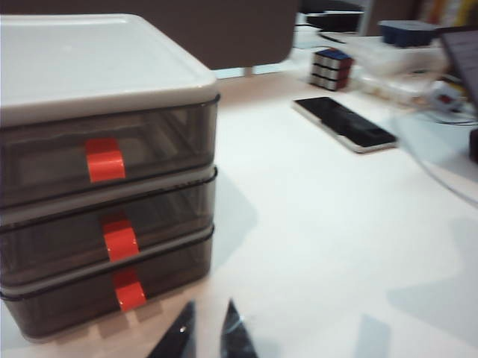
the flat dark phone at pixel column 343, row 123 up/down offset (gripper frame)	8.9 cm down
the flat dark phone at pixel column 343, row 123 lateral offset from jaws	15.0 cm right
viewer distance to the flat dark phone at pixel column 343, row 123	49.8 cm
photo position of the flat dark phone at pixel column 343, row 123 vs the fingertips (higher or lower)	higher
